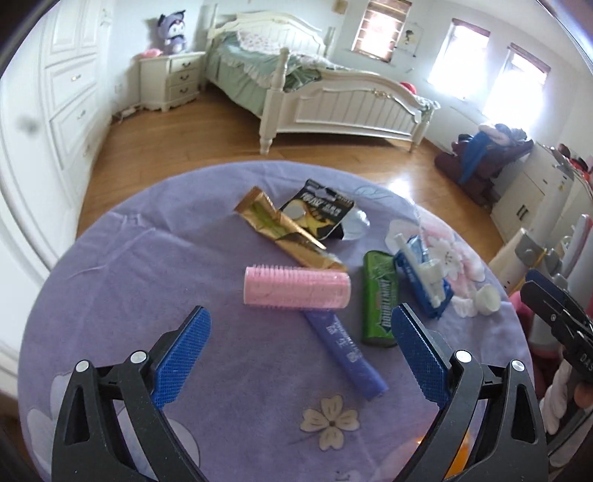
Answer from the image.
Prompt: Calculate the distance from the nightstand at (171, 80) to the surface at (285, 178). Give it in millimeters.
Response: About 2308 millimeters.

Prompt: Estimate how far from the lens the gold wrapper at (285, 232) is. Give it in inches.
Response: About 7.6 inches.

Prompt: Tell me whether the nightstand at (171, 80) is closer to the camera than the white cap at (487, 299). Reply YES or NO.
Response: NO.

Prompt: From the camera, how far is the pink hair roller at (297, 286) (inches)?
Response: About 5.8 inches.

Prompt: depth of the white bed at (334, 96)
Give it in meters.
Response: About 1.314 meters.

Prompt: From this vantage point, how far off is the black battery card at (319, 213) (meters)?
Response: About 0.220 meters.

